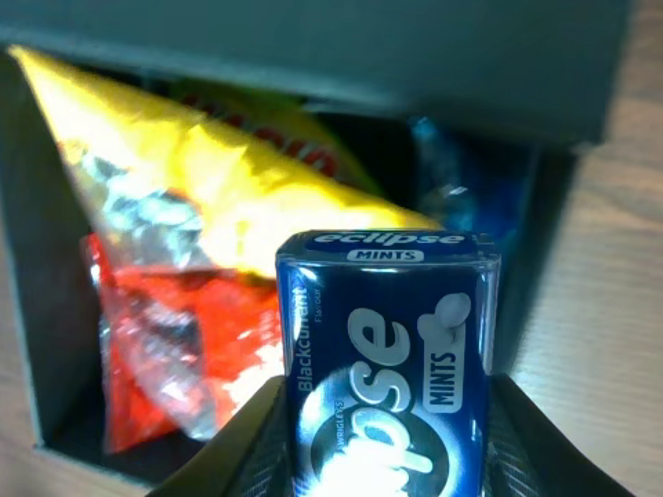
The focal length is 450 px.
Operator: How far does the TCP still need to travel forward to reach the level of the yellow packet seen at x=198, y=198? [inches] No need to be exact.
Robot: ~3 inches
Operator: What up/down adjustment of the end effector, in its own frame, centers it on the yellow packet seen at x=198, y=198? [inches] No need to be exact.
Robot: up 1 inch
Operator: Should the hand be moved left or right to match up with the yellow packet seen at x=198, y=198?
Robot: left
